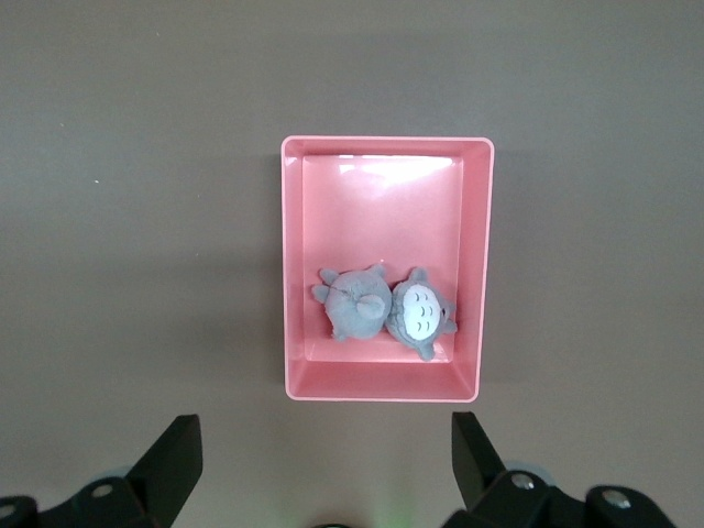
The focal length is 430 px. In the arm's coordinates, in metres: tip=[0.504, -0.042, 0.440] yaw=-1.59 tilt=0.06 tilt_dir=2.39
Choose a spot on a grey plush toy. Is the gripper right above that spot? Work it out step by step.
Grey plush toy: pixel (419, 318)
Spot straight below the gripper: (356, 257)
Offset right in the image ≈ 0.081 m
Offset up in the image ≈ -0.067 m
Image right, in the arm's axes = (cos(yaw), sin(yaw)) = (cos(-1.59), sin(-1.59)) = (-0.019, -1.000)
Image up, in the arm's axes = (-sin(yaw), cos(yaw)) = (1.000, -0.019)
Move = offset right × image right + offset up × image up = 0.081 × (-0.019, -1.000) + (-0.067) × (1.000, -0.019) = (-0.069, -0.080) m
New position = tip + move = (0.504, -0.042) + (-0.069, -0.080) = (0.435, -0.122) m
Distance to move = √((-0.069)² + (-0.080)²) = 0.106 m
Lined up (within 0.02 m)? 0.106 ≥ 0.02, so no
